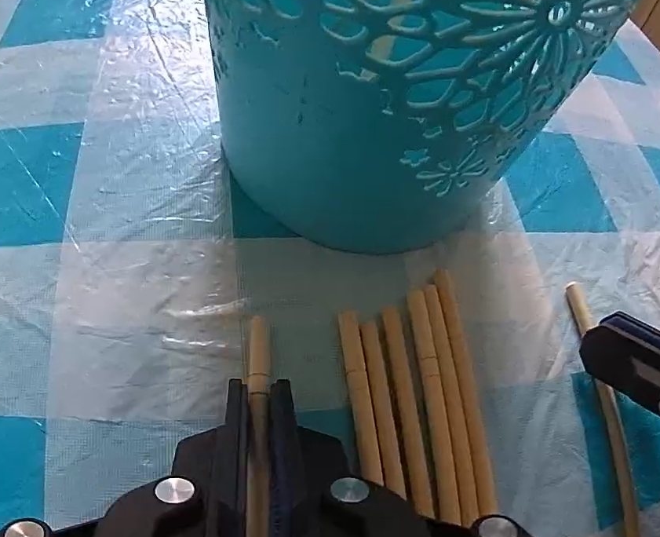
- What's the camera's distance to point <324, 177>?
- 12.5 cm
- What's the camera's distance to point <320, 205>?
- 13.7 cm
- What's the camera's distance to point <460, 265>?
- 16.2 cm
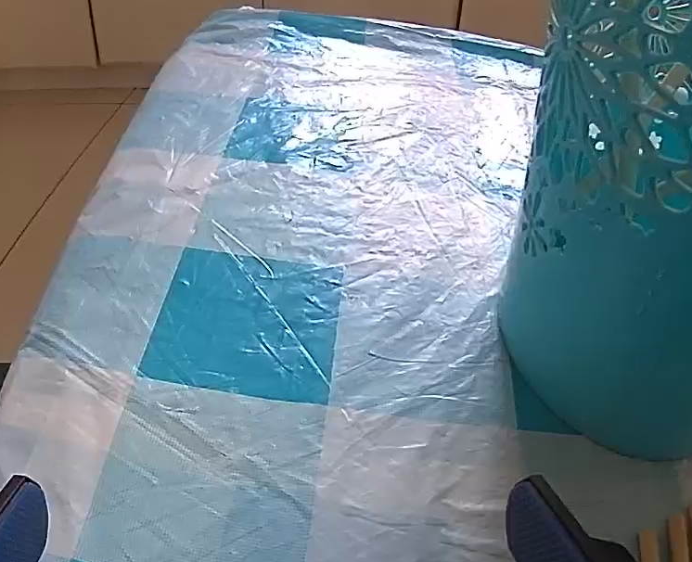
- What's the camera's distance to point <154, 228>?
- 19.8 cm
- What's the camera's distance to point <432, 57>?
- 32.4 cm
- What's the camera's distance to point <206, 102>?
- 26.4 cm
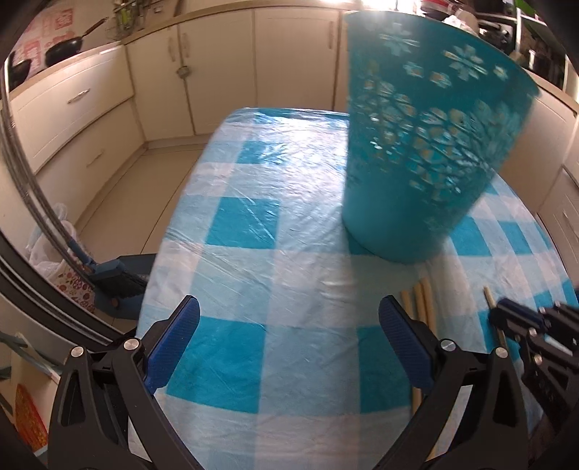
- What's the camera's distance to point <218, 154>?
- 24.7 cm
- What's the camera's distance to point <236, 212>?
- 18.6 cm
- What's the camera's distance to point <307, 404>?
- 9.4 cm
